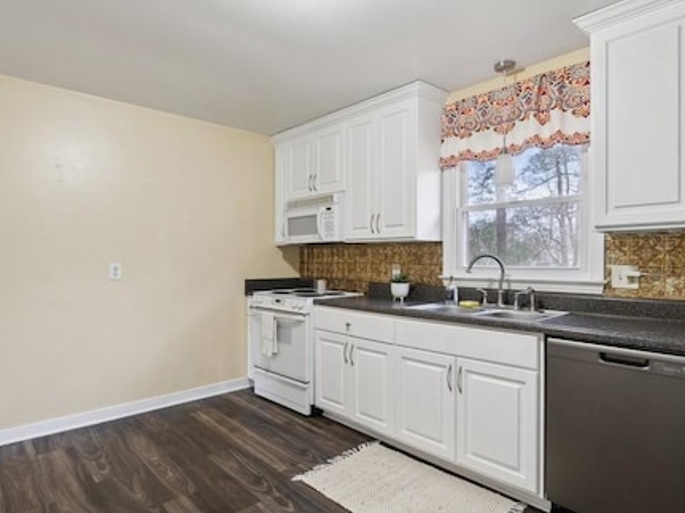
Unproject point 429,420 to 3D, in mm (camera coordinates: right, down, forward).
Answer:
(481, 900, 2370)

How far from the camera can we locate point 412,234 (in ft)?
9.53

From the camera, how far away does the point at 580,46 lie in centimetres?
233

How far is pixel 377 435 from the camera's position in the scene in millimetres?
2732

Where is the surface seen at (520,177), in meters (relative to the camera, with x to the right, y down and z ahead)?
(1.13, -0.51, 2.73)

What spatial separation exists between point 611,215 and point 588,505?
1269 millimetres

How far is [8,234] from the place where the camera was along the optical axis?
266cm

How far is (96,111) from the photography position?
3009mm

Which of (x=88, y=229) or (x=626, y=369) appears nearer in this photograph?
(x=626, y=369)

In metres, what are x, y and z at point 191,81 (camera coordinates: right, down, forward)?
(-0.98, -1.14, 2.76)

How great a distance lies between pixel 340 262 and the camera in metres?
3.93

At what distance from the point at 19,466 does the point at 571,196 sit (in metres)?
3.51

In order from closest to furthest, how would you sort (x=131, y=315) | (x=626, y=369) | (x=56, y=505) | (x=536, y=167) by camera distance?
(x=626, y=369) → (x=56, y=505) → (x=536, y=167) → (x=131, y=315)

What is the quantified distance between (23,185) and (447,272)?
9.40 ft

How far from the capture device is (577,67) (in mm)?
2330

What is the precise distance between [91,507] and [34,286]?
150 cm

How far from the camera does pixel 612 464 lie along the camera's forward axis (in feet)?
5.67

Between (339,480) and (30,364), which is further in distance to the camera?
(30,364)

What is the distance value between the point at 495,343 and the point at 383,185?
1399 millimetres

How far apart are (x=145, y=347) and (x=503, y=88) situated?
3.10 metres

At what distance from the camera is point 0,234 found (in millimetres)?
2635

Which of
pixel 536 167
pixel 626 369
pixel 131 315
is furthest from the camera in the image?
pixel 131 315
